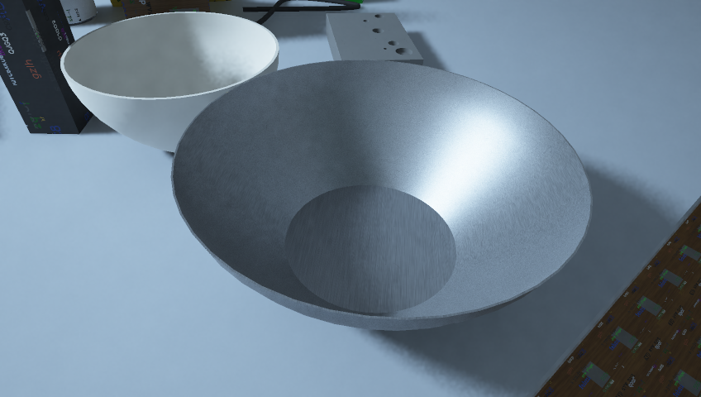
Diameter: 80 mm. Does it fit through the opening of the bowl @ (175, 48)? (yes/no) yes
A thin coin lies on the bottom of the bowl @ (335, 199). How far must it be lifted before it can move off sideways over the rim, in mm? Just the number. 81
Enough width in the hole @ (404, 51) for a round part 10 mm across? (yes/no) yes
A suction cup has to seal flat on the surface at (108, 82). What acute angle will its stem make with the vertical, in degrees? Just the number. 61
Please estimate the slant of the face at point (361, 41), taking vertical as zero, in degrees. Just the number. 90
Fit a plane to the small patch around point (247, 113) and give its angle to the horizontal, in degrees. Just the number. 63
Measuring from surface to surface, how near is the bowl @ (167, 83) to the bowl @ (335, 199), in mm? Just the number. 9
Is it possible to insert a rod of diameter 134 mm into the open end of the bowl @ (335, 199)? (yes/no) yes
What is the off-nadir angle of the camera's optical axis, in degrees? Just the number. 48
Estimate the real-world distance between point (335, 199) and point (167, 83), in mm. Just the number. 219
